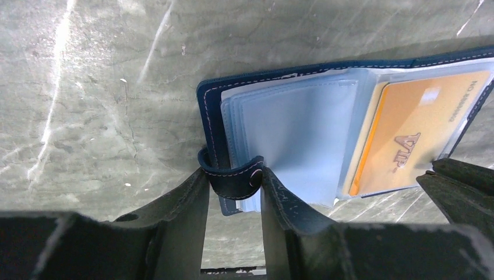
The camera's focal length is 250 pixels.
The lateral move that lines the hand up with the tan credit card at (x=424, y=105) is 4.0 in to the right.
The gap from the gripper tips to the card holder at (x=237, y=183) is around 0.8 in.
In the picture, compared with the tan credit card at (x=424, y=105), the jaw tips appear lower.
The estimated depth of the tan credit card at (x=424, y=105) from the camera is 5.2 in.
